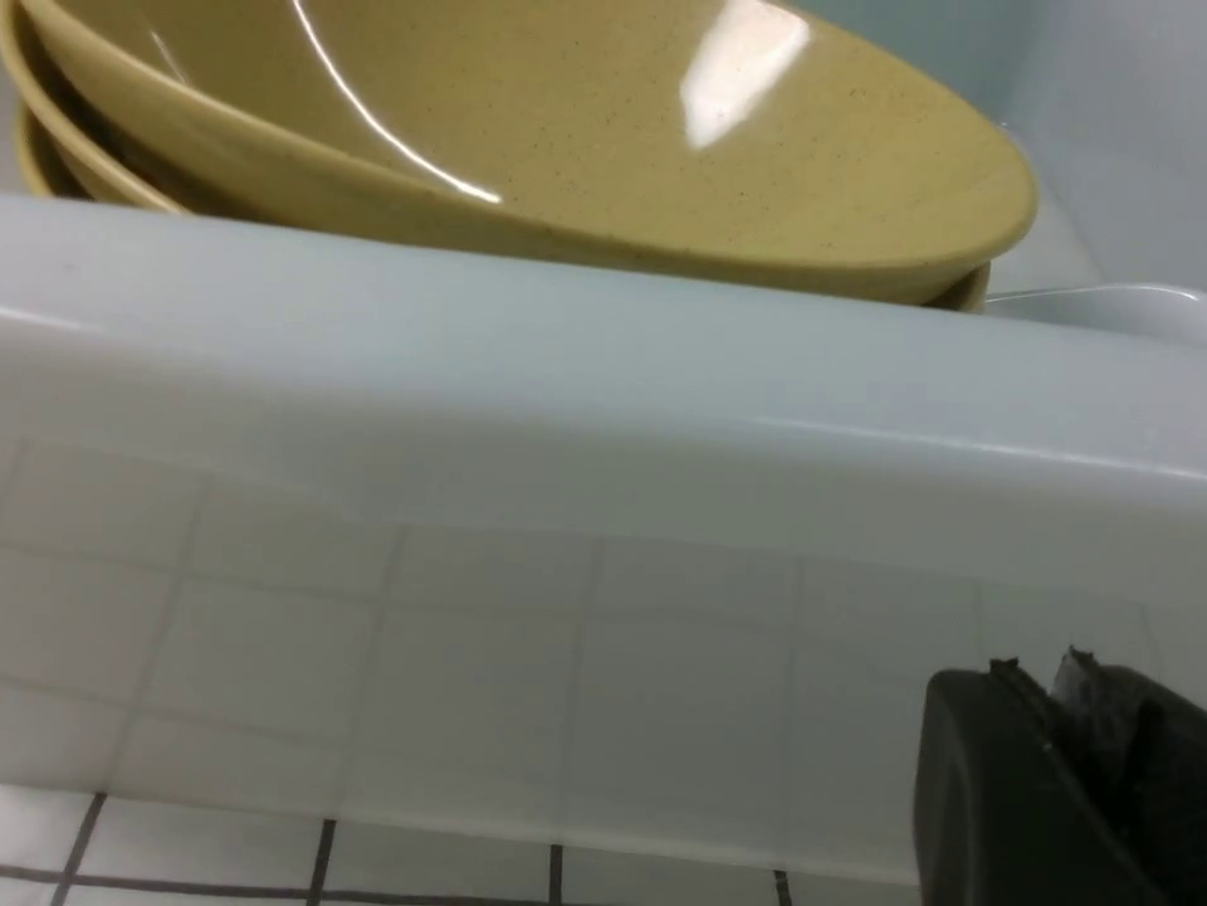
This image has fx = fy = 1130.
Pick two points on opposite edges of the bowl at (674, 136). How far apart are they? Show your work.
Physical span: about 19.9 cm
Edge pixels: (53, 57), (1031, 175)
Span in the image = sqrt((1031 - 53)^2 + (175 - 57)^2) = 985 px
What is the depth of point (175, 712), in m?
0.20
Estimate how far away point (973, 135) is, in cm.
28.1
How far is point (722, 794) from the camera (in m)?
0.21
